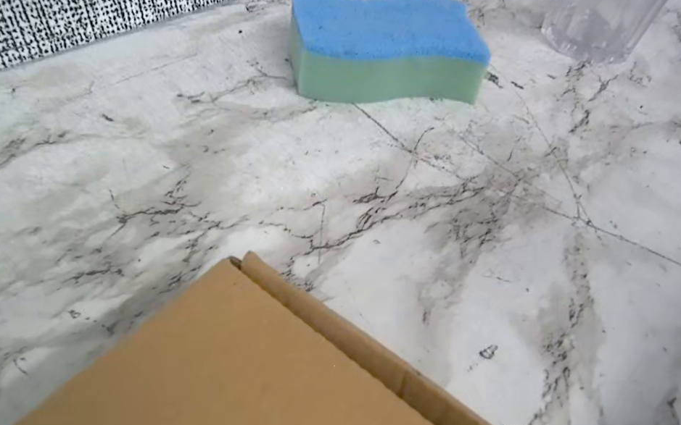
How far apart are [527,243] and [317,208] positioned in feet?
0.34

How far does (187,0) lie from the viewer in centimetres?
38.4

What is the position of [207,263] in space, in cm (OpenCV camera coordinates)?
(-5.7, 2.2, 20.8)

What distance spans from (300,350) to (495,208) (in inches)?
6.25

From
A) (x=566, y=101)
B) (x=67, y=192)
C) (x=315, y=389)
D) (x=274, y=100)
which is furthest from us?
(x=566, y=101)

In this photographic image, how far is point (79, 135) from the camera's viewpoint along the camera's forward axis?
9.97 inches

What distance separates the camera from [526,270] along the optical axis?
0.23 metres

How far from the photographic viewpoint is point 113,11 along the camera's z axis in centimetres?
35.0

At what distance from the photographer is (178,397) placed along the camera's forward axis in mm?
115

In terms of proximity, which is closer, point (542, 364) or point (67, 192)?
point (542, 364)

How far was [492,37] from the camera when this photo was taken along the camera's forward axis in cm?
37.5

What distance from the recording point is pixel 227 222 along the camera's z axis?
0.23 m

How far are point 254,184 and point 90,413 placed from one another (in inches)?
5.82

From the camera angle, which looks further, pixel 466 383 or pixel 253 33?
pixel 253 33

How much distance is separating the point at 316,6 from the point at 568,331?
0.709 ft

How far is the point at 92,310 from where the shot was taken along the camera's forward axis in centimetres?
18.6

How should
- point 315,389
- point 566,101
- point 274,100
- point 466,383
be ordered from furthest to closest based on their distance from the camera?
point 566,101, point 274,100, point 466,383, point 315,389

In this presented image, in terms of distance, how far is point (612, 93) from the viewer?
344mm

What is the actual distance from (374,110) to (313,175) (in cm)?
6.7

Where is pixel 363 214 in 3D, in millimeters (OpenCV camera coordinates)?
(11, 3, 240)

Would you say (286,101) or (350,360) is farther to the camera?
(286,101)

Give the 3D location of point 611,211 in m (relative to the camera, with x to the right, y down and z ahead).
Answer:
(0.142, 0.001, 0.264)

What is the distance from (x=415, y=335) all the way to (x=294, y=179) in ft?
0.32
